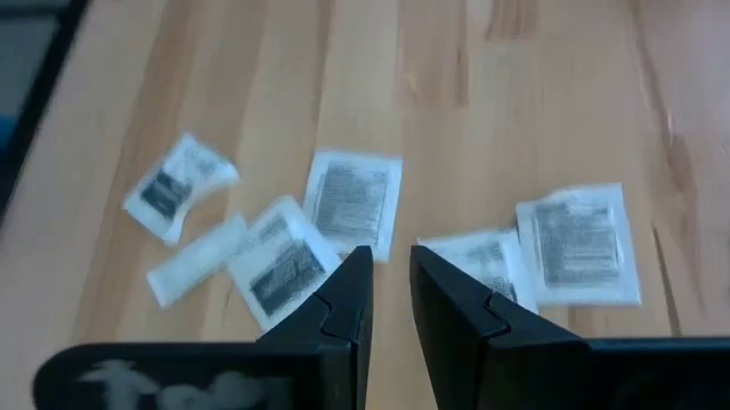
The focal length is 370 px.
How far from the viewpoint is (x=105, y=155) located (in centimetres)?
22.8

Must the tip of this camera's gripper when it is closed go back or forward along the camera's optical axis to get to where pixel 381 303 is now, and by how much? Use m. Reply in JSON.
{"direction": "forward", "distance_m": 0.072}

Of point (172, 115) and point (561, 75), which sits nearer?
point (561, 75)

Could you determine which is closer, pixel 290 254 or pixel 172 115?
pixel 290 254

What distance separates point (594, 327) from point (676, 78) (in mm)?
148

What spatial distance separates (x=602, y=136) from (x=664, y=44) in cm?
7.2

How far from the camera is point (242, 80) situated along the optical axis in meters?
0.236

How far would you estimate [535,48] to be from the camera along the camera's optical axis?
220mm

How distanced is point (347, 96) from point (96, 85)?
0.566 ft

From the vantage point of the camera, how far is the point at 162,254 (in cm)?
20.2

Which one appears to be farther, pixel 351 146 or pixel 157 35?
pixel 157 35

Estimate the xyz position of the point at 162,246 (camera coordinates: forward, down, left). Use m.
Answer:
(0.204, 0.024, 0.111)

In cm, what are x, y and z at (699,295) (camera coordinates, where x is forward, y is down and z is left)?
(16.7, 4.2, -15.3)

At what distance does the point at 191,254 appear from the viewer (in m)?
0.200

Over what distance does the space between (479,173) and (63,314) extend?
0.235 meters

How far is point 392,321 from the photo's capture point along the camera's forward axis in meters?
0.178

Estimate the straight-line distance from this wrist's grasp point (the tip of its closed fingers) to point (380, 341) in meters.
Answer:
0.082

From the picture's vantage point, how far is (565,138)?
0.199 meters

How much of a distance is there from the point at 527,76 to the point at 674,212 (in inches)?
4.04

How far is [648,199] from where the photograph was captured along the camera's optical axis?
18.4 cm

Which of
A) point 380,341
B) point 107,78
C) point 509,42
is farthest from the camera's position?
point 107,78

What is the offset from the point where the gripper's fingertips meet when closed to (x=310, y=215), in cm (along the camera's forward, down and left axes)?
(9.0, -1.2, 3.9)

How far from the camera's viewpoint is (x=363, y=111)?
21.9cm

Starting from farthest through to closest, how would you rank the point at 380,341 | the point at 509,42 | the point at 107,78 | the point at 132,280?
the point at 107,78 → the point at 509,42 → the point at 132,280 → the point at 380,341

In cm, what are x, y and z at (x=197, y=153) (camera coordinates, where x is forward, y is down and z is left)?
(21.9, -2.9, 9.8)

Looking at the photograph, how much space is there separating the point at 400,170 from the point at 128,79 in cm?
19.4

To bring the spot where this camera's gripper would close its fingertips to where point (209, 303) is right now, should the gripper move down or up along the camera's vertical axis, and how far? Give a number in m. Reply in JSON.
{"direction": "down", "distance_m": 0.033}
